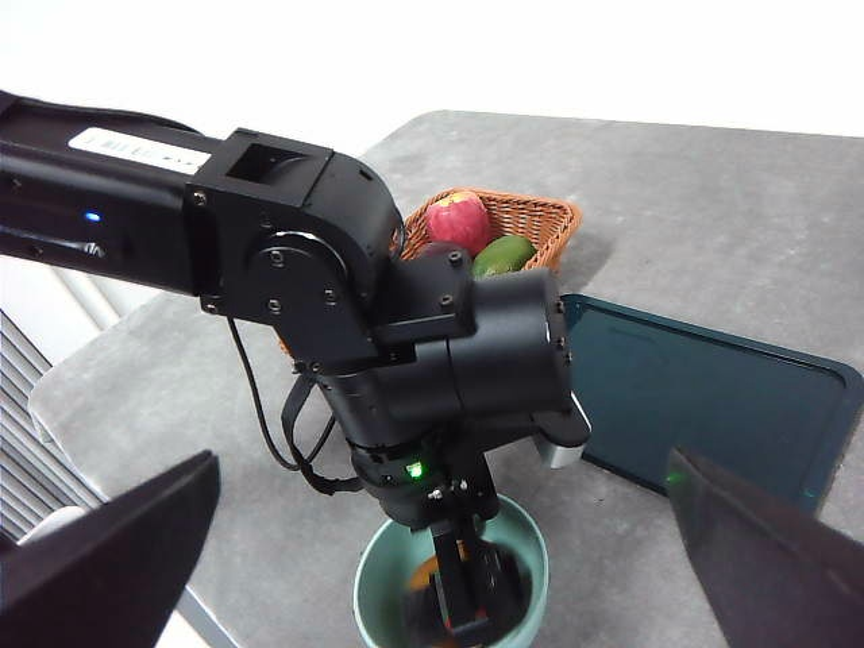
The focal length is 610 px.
Between the bowl seen at (371, 594) and the dark flat plate seen at (702, 407), the end effector is closest to the bowl.
